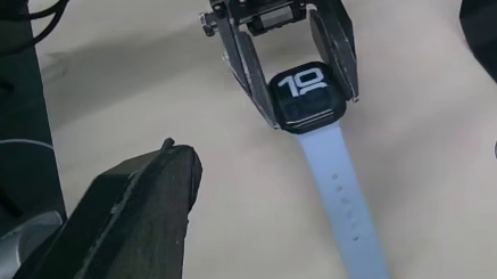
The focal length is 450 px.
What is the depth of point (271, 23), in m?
0.244
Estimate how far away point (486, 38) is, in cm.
33.2
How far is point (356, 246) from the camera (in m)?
0.223
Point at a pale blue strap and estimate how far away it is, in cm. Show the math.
Position in the image: (323, 144)
Edge pixels: (330, 221), (367, 207)
Span in the image = sqrt((367 - 330)**2 + (221 - 207)**2) = 40 px
Real span ~ 1.9 cm
Depth = focal length * real span / span in the image = 450 * 1.9 / 40 = 21.4 cm
